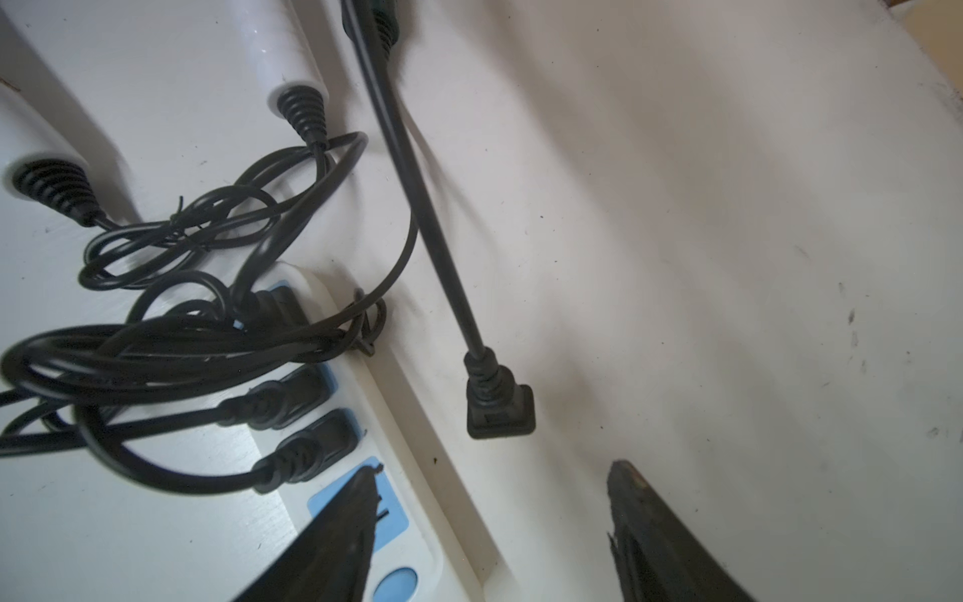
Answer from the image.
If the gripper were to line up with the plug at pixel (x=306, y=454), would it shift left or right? Confirmed: left.
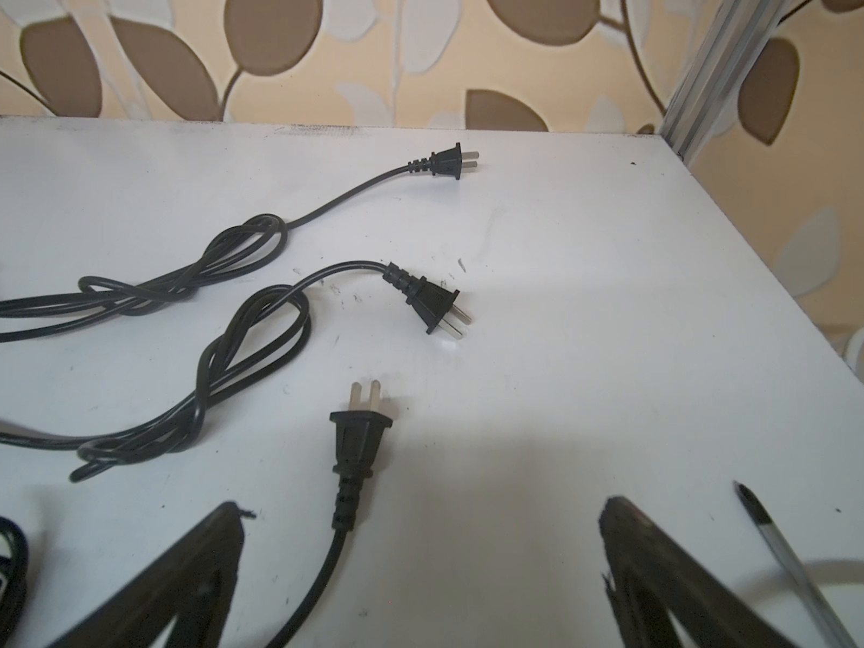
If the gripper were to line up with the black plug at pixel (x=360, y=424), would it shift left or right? Confirmed: left.
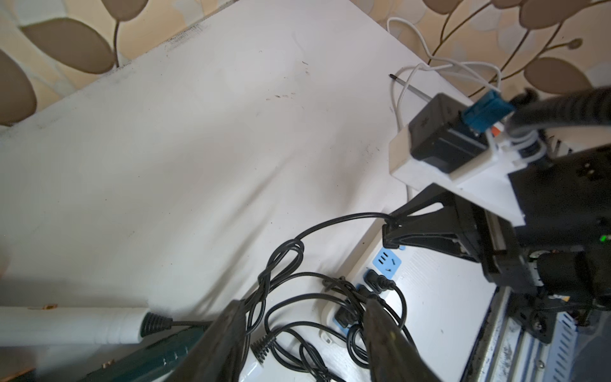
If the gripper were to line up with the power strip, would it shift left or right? Confirmed: right.
